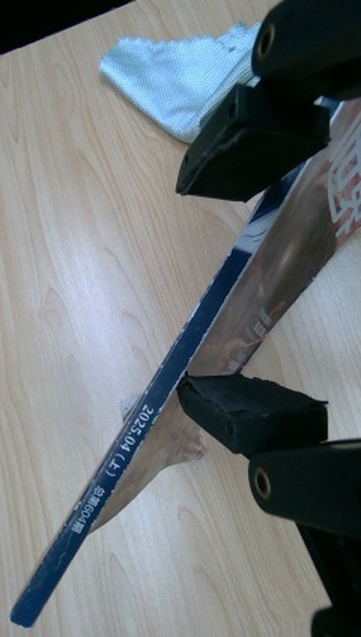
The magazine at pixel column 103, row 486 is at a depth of 9.0 centimetres.
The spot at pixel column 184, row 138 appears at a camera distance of 31.2 centimetres.
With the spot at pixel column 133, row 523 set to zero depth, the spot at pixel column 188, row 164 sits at -16.7 centimetres.
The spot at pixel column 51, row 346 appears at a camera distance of 29.5 centimetres.
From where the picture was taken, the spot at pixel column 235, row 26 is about 33.2 centimetres away.
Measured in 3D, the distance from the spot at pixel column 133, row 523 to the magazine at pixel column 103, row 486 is 20.4 centimetres.
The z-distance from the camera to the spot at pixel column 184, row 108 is 31.6 centimetres.
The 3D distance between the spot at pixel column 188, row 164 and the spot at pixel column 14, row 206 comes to 30.3 centimetres.
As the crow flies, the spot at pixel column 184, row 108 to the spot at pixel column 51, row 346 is 26.0 centimetres.
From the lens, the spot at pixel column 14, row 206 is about 32.9 centimetres away.
